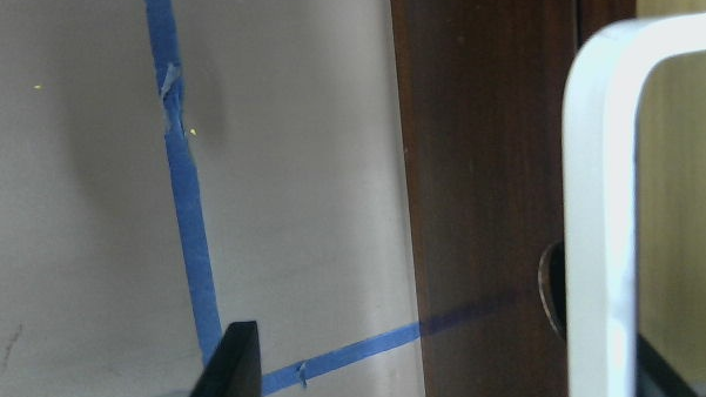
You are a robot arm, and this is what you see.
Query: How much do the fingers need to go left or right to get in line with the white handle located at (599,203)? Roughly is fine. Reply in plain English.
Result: Lining my fingers up with the white handle located at (599,203) takes a sideways move of 34 millimeters to the right.
